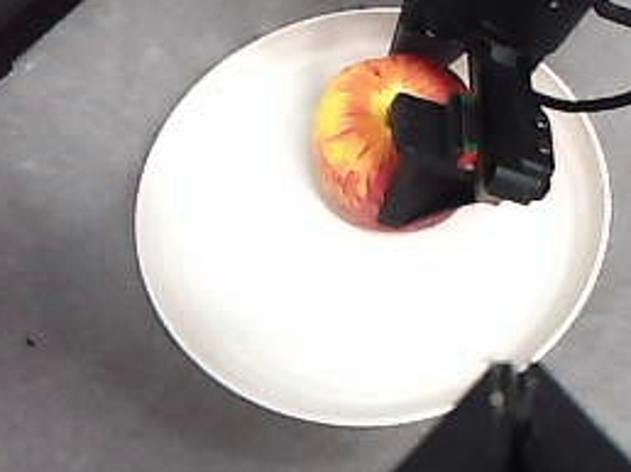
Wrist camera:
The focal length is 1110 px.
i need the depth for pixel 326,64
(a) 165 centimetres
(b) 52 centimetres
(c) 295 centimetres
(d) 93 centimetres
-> b
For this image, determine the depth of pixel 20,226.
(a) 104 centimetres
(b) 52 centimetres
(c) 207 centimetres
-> b
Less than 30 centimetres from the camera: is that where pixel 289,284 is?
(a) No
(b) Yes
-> a
